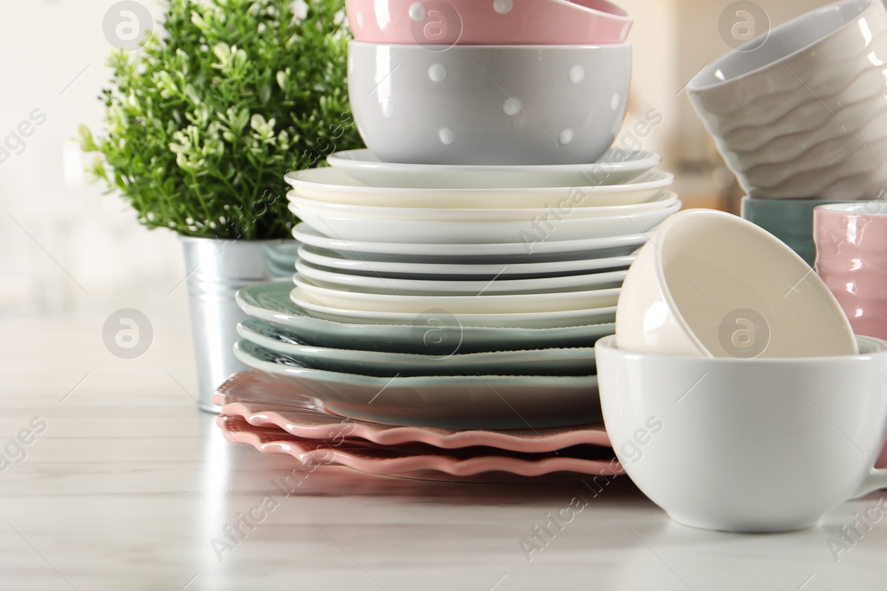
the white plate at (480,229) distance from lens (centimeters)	95.6
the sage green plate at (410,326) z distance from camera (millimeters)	941
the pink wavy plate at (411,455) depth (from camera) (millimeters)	954
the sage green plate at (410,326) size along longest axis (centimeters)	18.9
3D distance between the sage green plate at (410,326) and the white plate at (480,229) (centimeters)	6.2
